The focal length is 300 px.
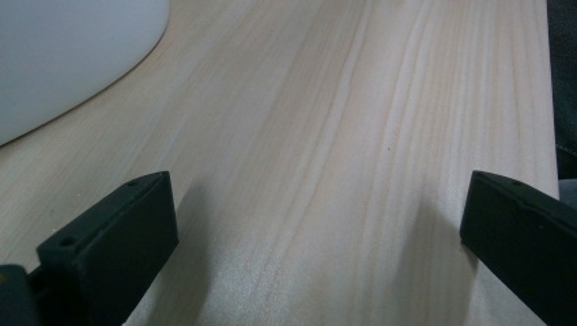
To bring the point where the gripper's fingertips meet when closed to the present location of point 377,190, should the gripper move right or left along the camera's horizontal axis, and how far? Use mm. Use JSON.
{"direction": "right", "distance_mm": 22}

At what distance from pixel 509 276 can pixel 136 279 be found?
87 millimetres

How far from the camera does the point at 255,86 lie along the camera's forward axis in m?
0.126

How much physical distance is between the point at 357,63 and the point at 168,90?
84 mm

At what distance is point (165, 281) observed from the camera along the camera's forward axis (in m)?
0.090

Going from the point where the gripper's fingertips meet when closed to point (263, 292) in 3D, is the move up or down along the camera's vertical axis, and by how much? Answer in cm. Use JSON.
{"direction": "down", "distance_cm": 3.2}

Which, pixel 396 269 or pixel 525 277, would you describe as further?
pixel 396 269

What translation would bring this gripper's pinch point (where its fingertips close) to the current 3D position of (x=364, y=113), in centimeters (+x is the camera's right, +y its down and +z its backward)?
(2.1, -2.8, -0.7)

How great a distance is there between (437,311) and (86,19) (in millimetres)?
150

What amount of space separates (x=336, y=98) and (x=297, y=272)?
71 mm

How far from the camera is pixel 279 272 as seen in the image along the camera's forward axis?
9.2 centimetres

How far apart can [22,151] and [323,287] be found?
120mm

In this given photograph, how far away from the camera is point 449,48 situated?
13.9 centimetres

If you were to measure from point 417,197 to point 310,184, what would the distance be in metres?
0.038

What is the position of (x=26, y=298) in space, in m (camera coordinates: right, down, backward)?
(-0.040, 0.021, -0.045)

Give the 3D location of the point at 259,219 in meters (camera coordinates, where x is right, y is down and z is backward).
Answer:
(-0.010, 0.019, -0.100)

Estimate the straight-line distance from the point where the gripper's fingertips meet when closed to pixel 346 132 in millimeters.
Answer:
24

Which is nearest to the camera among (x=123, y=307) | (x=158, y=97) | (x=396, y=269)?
(x=123, y=307)

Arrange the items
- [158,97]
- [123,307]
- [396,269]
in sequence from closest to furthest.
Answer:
[123,307] → [396,269] → [158,97]

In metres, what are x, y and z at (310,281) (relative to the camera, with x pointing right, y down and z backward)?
(0.007, 0.037, -0.091)

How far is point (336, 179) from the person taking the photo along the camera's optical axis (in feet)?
0.350

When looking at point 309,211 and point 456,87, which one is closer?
point 309,211

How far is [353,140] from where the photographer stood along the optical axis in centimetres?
11.4

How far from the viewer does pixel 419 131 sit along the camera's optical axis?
0.117 m

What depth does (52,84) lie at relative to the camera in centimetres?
10.7

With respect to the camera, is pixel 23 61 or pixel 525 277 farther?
pixel 23 61

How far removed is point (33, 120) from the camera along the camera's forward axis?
0.110 metres
